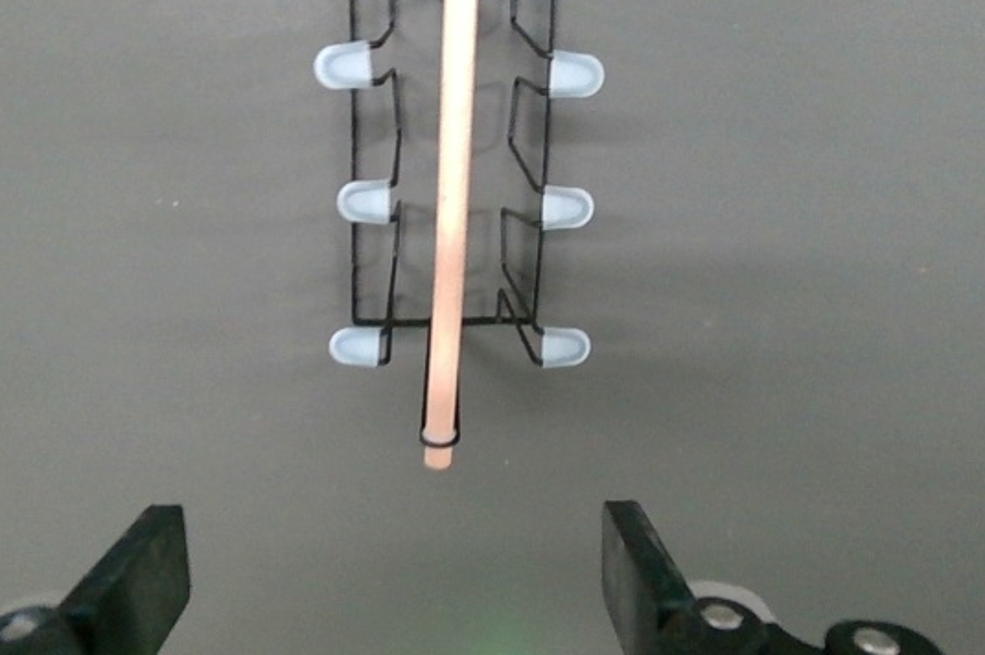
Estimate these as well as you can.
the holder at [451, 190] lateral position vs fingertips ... Right 1.4 centimetres
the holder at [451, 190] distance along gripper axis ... 16.4 centimetres
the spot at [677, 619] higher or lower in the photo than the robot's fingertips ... Lower
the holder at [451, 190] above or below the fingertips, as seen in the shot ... Above
